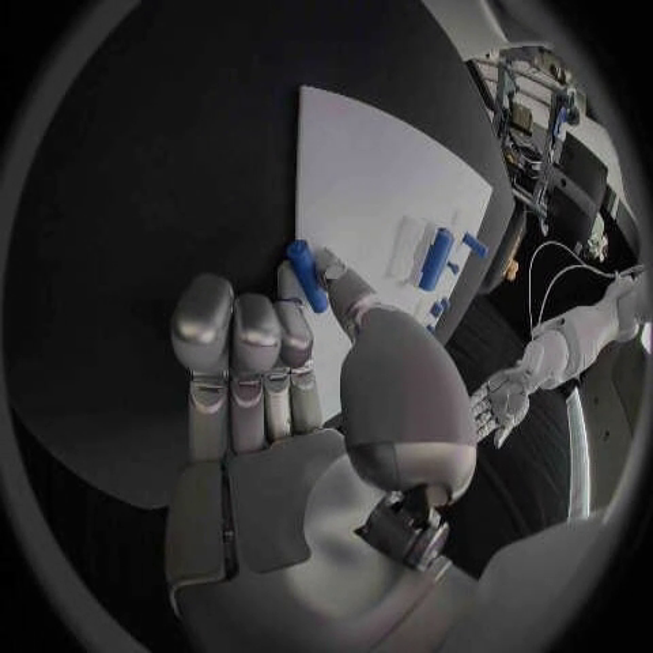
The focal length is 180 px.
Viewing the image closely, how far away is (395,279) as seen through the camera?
0.209 meters

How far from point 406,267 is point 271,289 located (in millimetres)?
151

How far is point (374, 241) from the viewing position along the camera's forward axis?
0.157 m

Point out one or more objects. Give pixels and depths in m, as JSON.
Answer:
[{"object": "small blue peg", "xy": [305, 276], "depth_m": 0.130}]

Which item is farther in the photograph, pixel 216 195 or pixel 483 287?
pixel 483 287

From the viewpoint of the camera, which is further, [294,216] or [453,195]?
[453,195]

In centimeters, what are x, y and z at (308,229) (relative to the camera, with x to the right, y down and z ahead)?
(-0.9, -5.3, 11.9)

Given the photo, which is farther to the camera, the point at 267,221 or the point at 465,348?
the point at 465,348

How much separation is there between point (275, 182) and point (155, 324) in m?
0.111

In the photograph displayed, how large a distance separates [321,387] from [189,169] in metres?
0.252

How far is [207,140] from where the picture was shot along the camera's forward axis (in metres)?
0.063

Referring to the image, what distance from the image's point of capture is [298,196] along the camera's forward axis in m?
0.102

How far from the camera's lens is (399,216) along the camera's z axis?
0.154 meters

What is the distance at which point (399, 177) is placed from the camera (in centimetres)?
12.9

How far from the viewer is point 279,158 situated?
0.087 meters

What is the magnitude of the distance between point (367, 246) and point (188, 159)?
145 mm

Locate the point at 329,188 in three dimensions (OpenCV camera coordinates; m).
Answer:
(0.006, -0.073, 0.110)

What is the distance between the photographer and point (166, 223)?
0.240ft
